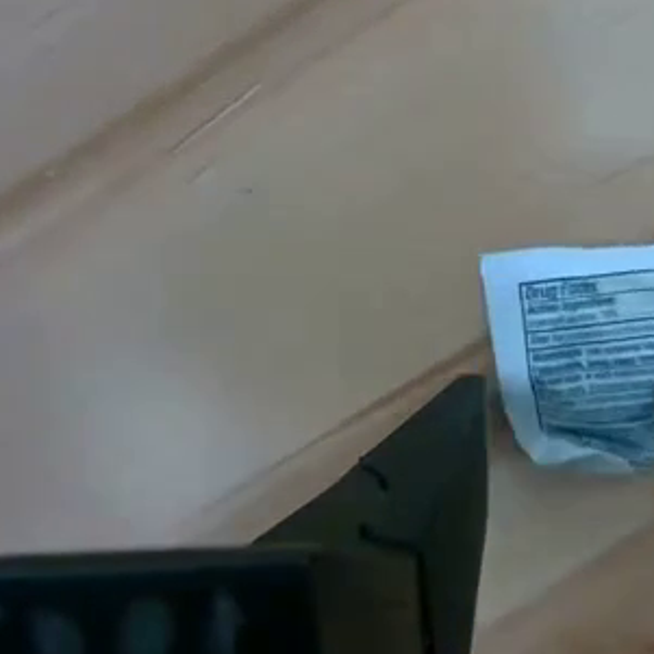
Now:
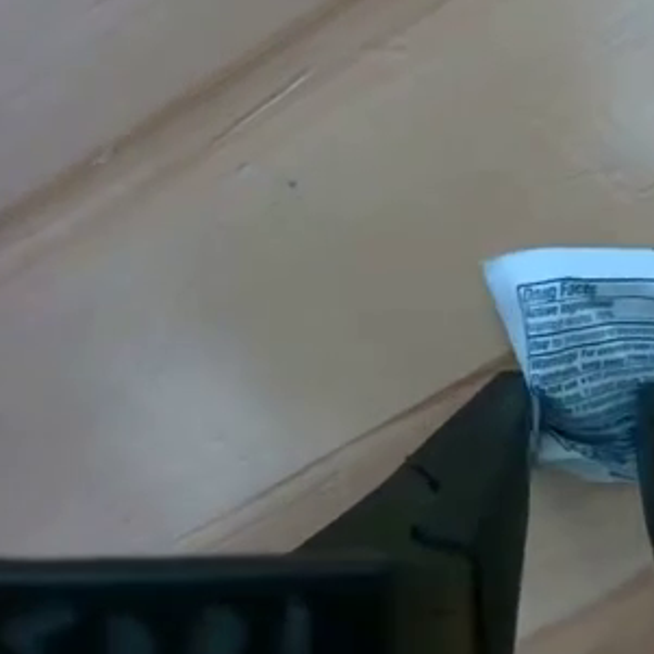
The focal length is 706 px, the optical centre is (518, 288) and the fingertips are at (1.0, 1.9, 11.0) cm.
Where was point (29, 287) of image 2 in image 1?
out of view
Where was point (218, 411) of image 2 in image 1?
[184, 415]
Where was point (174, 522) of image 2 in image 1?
[143, 524]
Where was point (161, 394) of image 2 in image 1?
[125, 400]
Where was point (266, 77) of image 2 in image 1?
[220, 85]
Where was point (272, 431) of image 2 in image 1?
[242, 431]
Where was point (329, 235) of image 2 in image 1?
[292, 237]
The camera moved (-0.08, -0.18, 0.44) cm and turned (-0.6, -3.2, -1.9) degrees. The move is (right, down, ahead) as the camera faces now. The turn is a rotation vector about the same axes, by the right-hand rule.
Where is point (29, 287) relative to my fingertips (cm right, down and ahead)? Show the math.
Same point in image 1: out of view, so can't triangulate
Depth by eye ≈ 10.6 cm
Right of the camera = (x - centre x) · depth / focal length = (29 - 518) · 10.6 / 706 = -7.3 cm
Down from the camera = (y - centre y) · depth / focal length = (287 - 288) · 10.6 / 706 = 0.0 cm
Offset = (right, down, depth) - fingertips = (-7.3, 0.0, 10.6) - (1.0, 1.9, 11.0) = (-8.3, -1.9, -0.4) cm
Would the fingertips close on that exact spot? no
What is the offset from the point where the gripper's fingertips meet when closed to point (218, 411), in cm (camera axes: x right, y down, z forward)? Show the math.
Same point in image 1: (184, 415)
Lens distortion: small
Without the rotation = (184, 415) rotated by (0.6, 3.2, 1.9) degrees = (228, 394)
Disparity in y = 394 - 411 = -17 px
Pixels from centre = 394 - 288 = 106 px
Depth = (focal length · move down - pixels from centre · move ahead) / disparity = (706 · (-0.18) - 106 · 0.44) / (-17) = (-127.08 - 46.64) / (-17) = -173.72 / (-17) = 10.2 cm
Right of the camera = (x - centre x) · depth / focal length = (218 - 518) · 10.2 / 706 = -4.3 cm
Down from the camera = (y - centre y) · depth / focal length = (411 - 288) · 10.2 / 706 = 1.8 cm
Offset = (right, down, depth) - fingertips = (-4.3, 1.8, 10.2) - (1.0, 1.9, 11.0) = (-5.3, -0.1, -0.8) cm
Would the fingertips close on that exact spot? no
